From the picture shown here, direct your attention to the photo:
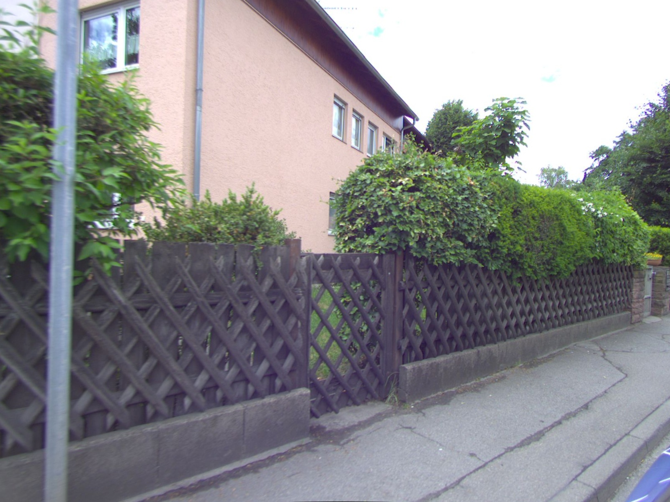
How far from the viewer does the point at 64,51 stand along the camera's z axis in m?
1.78

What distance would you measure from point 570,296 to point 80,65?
5.92 m

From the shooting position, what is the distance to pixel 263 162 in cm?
856

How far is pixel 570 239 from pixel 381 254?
2859mm

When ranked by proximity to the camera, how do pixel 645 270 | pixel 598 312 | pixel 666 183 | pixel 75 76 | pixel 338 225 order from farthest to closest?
pixel 666 183 > pixel 645 270 > pixel 598 312 > pixel 338 225 > pixel 75 76

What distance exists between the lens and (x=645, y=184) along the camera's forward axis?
10.9 m

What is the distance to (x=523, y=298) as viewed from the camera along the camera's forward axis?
15.9 feet

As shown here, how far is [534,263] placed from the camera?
15.2ft

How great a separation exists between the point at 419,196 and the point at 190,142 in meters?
4.50

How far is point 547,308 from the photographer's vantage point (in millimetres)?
5181

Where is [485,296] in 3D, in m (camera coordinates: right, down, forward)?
(1.61, 0.47, 4.41)

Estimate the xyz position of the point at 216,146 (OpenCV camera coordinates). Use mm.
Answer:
(-2077, -1769, 7306)

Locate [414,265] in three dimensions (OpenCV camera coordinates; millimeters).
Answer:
(694, 118, 3617)

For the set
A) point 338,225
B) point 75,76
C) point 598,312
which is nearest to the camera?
point 75,76

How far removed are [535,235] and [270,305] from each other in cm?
365

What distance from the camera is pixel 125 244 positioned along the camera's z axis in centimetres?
225

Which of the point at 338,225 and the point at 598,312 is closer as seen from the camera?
the point at 338,225

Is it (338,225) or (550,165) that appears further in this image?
(550,165)

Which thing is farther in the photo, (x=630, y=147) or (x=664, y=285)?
(x=630, y=147)

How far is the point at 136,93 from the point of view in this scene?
2.38 meters

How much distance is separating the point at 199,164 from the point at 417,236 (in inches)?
176

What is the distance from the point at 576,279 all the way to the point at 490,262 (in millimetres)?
2485

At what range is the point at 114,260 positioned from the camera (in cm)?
217
